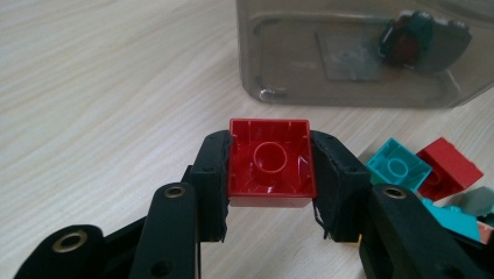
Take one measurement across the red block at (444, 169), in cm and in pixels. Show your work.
Physical span ≈ 3.6 cm
Edge pixels: (421, 193), (460, 154)
Span in the image = √((460 − 421)² + (193 − 154)²) = 55 px
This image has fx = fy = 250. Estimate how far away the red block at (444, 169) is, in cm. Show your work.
Distance = focal length × physical span / span in the image = 250 × 3.6 / 55 = 16.4 cm
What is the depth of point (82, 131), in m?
0.19
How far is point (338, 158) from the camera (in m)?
0.08
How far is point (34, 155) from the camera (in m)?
0.18
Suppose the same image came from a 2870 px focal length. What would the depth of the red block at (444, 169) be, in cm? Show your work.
Distance = focal length × physical span / span in the image = 2870 × 3.6 / 55 = 187.9 cm
